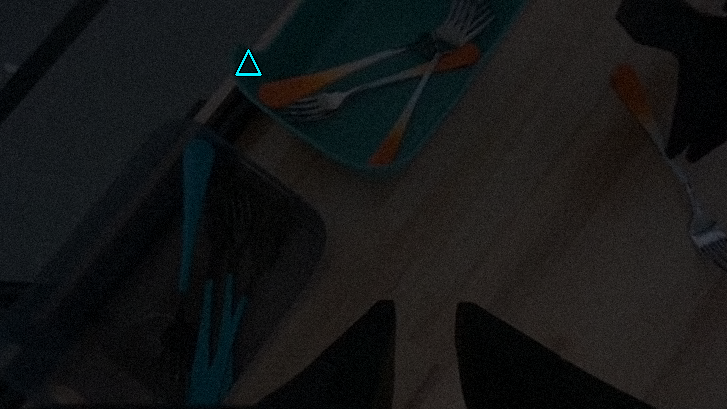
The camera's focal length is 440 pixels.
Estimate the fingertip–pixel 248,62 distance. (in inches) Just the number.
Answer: 10.8
